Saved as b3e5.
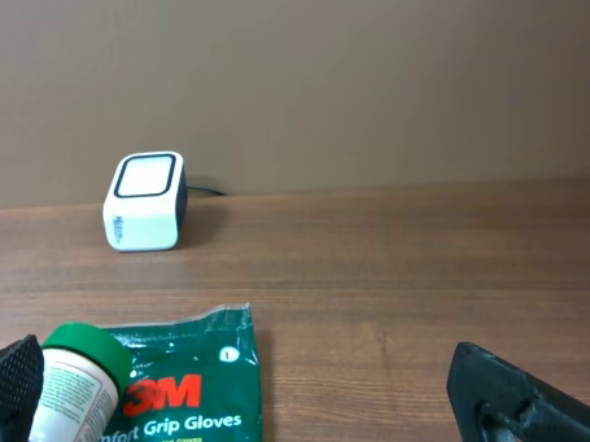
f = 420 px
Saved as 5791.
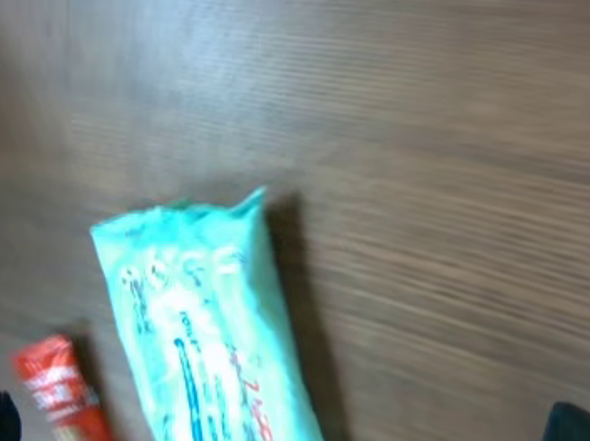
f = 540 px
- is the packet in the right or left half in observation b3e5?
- left
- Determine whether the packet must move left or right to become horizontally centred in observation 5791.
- right
